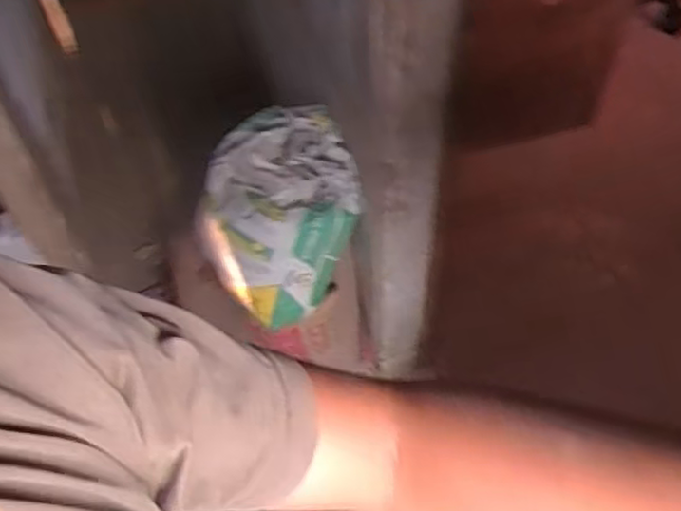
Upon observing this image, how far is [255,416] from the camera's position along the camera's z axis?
332 millimetres

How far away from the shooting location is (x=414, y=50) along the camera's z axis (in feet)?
2.88

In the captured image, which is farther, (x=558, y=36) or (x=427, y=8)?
(x=558, y=36)

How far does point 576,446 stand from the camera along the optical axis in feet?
1.19

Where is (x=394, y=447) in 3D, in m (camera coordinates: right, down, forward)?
(0.029, 0.104, 0.385)

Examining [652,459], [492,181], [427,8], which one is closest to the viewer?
[652,459]

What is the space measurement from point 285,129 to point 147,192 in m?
1.28

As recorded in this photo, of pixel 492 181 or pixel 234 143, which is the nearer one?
pixel 234 143

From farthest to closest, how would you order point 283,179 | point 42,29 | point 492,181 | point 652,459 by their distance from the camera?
point 42,29, point 492,181, point 283,179, point 652,459

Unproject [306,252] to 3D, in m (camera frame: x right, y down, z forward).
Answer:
(-0.060, -0.006, 1.240)

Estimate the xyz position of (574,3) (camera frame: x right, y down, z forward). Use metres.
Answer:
(0.556, -0.600, 1.688)

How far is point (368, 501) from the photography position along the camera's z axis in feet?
1.30

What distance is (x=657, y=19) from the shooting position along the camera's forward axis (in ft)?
6.94

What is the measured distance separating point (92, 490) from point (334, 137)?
1034 mm

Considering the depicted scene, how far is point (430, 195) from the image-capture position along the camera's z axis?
3.498 feet

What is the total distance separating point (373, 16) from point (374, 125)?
17.7 cm

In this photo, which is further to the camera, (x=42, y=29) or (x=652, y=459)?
(x=42, y=29)

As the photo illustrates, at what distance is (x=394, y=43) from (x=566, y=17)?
963 millimetres

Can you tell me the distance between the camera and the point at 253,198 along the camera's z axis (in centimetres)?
123.3

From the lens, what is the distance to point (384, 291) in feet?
4.37

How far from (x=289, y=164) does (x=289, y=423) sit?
949 mm

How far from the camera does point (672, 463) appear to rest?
34.2 centimetres

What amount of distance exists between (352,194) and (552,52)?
28.02 inches
